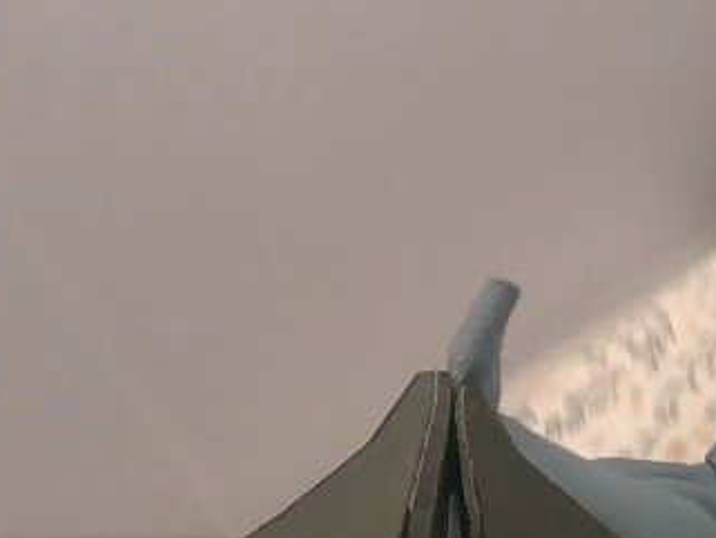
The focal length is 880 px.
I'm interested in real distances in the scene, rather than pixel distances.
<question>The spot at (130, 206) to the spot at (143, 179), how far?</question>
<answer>1.9 centimetres</answer>
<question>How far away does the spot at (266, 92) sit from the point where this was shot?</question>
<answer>58.2 centimetres</answer>
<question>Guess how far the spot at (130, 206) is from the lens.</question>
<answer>57.1 centimetres</answer>
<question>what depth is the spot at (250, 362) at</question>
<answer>66.8 centimetres</answer>
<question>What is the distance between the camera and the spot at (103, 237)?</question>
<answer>57.2 centimetres</answer>
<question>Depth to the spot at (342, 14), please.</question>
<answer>58.4 centimetres</answer>
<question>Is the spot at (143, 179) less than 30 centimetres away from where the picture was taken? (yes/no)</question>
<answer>No</answer>
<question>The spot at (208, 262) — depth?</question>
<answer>61.5 centimetres</answer>
